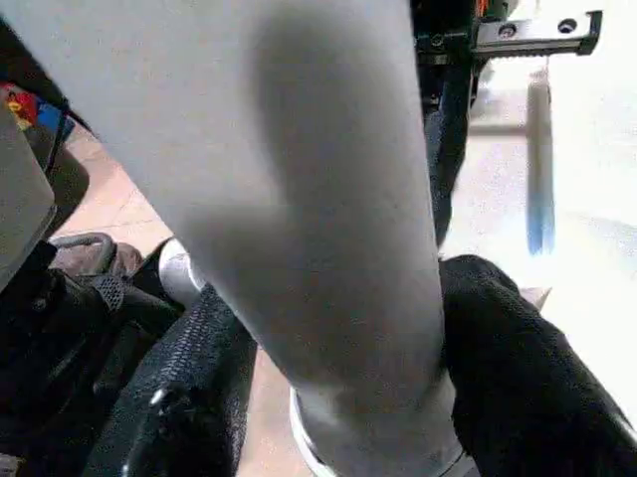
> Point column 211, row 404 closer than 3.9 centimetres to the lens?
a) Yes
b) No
b) No
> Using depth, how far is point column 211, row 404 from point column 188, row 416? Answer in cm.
0.4 centimetres
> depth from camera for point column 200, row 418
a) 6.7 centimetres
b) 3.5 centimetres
a) 6.7 centimetres
